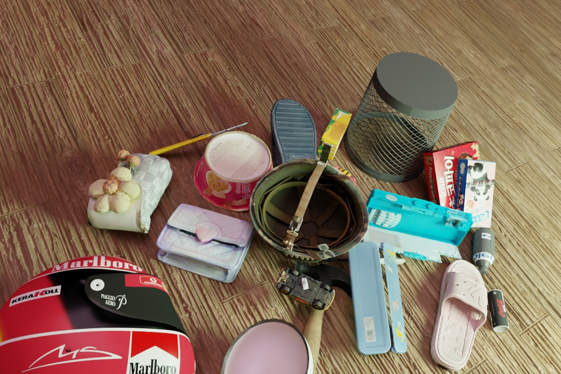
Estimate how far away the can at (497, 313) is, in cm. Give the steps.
Edge pixels: (494, 289), (501, 332)
True span ~ 9.0 cm
Span in pixels = sqrt((501 - 494)**2 + (332 - 289)**2) = 44 px
Focal length ~ 490 px
Depth = focal length * true span / span in pixels = 490 * 9.0 / 44 = 100.2 cm
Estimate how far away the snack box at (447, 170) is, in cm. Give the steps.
Edge pixels: (452, 145), (452, 208)
True span ~ 14.6 cm
Span in pixels = 208 - 145 = 63 px
Depth = focal length * true span / span in pixels = 490 * 14.6 / 63 = 113.6 cm
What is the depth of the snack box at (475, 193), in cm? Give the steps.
Edge pixels: (477, 160), (472, 227)
True span ~ 15.5 cm
Span in pixels = sqrt((477 - 472)**2 + (227 - 160)**2) = 67 px
Depth = focal length * true span / span in pixels = 490 * 15.5 / 67 = 113.4 cm
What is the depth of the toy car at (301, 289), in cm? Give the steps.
Edge pixels: (276, 276), (332, 301)
True span ~ 11.2 cm
Span in pixels = sqrt((332 - 276)**2 + (301 - 276)**2) = 61 px
Depth = focal length * true span / span in pixels = 490 * 11.2 / 61 = 90.0 cm
